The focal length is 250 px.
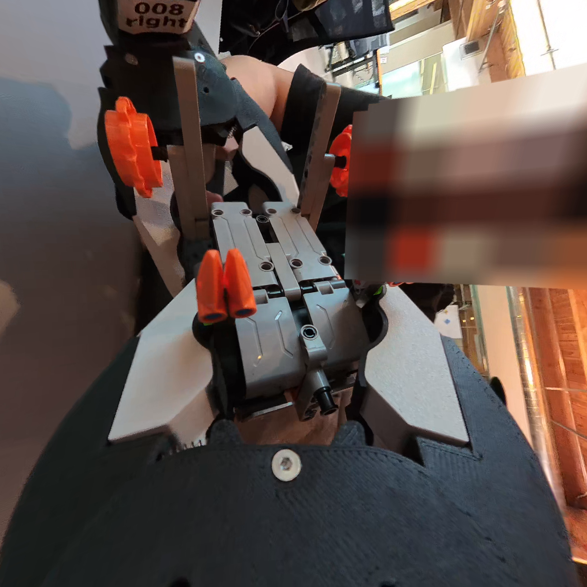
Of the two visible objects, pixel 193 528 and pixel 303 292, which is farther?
pixel 303 292

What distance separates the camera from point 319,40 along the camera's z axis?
1008 mm

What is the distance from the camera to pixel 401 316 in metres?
0.096

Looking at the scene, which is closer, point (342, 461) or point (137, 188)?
point (342, 461)

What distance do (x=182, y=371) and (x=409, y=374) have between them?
0.068 meters

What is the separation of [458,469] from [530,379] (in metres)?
5.744

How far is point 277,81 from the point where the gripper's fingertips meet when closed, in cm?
38.9

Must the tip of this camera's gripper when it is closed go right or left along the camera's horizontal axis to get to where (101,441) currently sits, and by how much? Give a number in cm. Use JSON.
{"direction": "left", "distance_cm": 4.5}

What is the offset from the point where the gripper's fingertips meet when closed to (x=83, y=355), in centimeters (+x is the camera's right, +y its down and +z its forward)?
(-17.5, 6.6, 5.3)

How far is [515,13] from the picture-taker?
403.5 centimetres

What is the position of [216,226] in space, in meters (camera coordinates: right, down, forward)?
(-0.041, -0.036, 0.131)

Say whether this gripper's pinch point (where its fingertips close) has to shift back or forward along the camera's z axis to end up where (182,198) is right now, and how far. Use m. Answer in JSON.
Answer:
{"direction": "back", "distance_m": 0.026}

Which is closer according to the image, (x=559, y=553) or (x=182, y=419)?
(x=559, y=553)

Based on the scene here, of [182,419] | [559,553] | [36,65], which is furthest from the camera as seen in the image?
[36,65]

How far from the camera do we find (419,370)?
74 millimetres

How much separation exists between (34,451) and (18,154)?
213 millimetres

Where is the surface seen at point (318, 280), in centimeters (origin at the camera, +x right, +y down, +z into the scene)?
(1.2, -0.6, 12.0)

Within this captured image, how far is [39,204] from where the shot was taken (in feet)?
0.613

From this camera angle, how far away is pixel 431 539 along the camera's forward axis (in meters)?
0.041

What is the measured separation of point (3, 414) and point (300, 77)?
0.503m

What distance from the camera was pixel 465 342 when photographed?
4.946 metres

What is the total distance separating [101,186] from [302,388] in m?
0.260

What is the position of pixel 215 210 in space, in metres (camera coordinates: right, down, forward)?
(-0.044, -0.047, 0.141)

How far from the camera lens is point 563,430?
393.2cm

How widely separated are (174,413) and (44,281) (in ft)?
0.670

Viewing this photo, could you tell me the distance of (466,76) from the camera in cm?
487.5

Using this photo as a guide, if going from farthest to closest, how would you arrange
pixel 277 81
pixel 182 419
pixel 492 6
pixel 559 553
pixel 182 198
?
pixel 492 6
pixel 277 81
pixel 182 198
pixel 182 419
pixel 559 553
